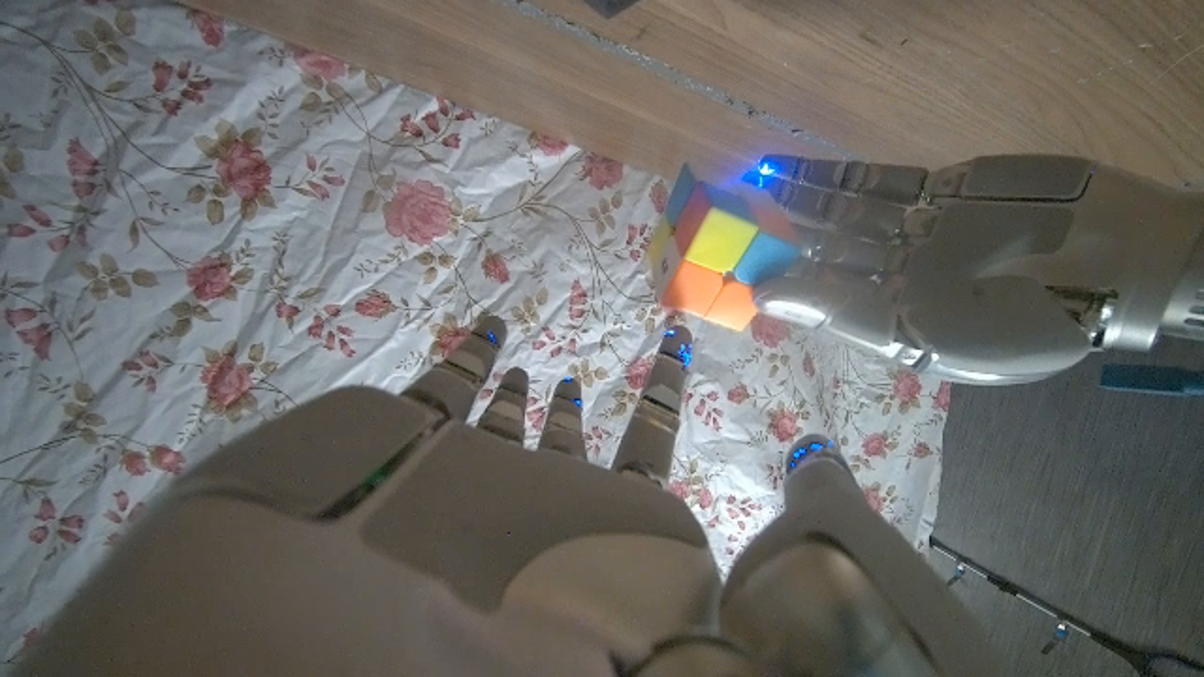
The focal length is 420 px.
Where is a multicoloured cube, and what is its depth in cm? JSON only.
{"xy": [725, 243], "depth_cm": 17.6}
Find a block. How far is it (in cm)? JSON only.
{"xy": [772, 254], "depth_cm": 18.1}
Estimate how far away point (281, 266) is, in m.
0.52
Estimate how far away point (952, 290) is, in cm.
17.3
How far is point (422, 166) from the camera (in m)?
0.55
